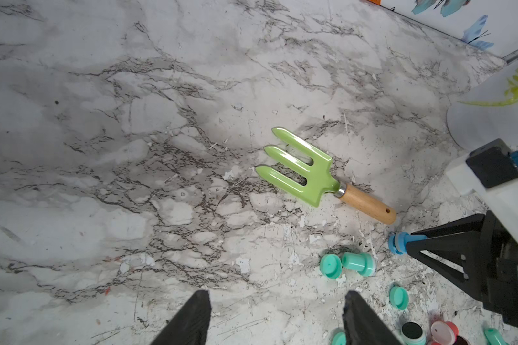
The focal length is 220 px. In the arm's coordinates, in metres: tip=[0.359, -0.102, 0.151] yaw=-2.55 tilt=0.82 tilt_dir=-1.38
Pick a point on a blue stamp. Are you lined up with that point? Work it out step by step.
Blue stamp: at (397, 242)
Spot straight below the gripper: (220, 266)
Offset right in the picture ≈ 0.214 m
Offset up in the picture ≈ 0.020 m
Picture right, in the arm's axes = (cos(yaw), sin(yaw)) = (cos(-2.55), sin(-2.55)) = (-0.830, -0.558)
Picture up, in the arm's axes = (-sin(yaw), cos(yaw)) = (0.558, -0.830)
Move = offset right · picture right + offset up · picture up = 0.214 · (-0.830, -0.558) + 0.020 · (0.558, -0.830) = (-0.166, -0.136) m
Target = tip + move = (0.359, -0.102) + (-0.166, -0.136) = (0.193, -0.238) m
Length of the move = √((-0.166)² + (-0.136)²) = 0.215 m
Lined up (within 0.02 m)? 0.215 ≥ 0.02, so no
